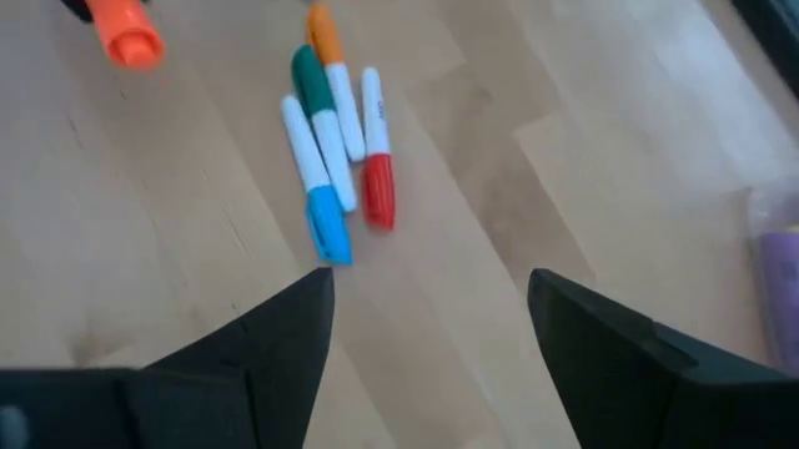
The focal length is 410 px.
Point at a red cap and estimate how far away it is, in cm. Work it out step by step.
Pixel: (378, 178)
Edges: (376, 155), (380, 227)
Size in pixels = sqrt((380 - 376)^2 + (227 - 155)^2) = 72 px
True size: about 3.6 cm
Depth = focal length * true size / size in pixels = 410 * 3.6 / 72 = 20.5 cm
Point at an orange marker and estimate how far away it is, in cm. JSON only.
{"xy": [120, 29], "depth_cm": 12.9}
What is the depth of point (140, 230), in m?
0.18
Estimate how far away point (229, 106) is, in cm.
19.9
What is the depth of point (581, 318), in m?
0.08
